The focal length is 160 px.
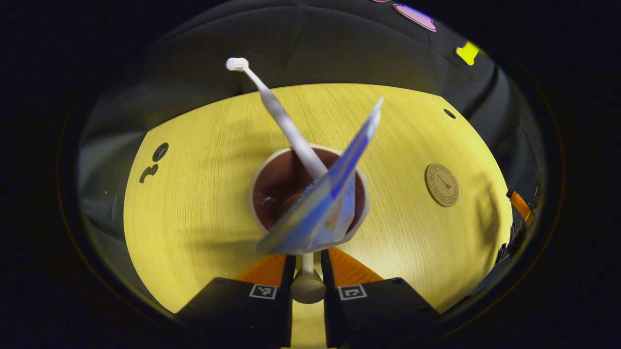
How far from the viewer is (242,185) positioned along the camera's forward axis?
0.19 meters

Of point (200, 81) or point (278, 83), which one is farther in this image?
point (278, 83)

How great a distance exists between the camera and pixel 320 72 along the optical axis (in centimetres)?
26.1

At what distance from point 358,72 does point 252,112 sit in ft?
0.85

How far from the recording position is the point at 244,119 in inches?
9.77

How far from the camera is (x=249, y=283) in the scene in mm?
65

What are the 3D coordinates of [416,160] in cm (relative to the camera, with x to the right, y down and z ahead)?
(18.3, -3.5, 21.8)

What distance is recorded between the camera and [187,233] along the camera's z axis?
0.15 meters

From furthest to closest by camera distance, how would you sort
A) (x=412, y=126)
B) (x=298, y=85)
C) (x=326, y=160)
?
(x=298, y=85), (x=412, y=126), (x=326, y=160)

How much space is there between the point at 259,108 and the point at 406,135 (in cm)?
28.8

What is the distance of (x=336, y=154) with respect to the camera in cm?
10.3

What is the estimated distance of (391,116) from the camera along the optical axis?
26.5 centimetres

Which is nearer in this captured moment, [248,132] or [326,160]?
[326,160]

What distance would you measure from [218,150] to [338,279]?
0.813 feet

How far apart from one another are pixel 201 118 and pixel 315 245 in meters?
0.35

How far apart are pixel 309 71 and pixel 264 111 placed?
0.14 metres

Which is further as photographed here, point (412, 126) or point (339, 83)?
point (339, 83)

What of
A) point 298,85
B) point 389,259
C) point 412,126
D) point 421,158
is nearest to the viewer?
point 389,259

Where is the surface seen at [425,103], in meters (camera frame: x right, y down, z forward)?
(0.343, -0.250, 0.312)

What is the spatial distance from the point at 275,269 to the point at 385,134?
268mm

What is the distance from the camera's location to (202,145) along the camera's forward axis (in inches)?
8.70

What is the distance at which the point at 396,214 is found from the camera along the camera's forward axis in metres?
0.18

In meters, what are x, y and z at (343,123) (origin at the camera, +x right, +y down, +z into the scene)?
(0.058, -0.106, 0.245)
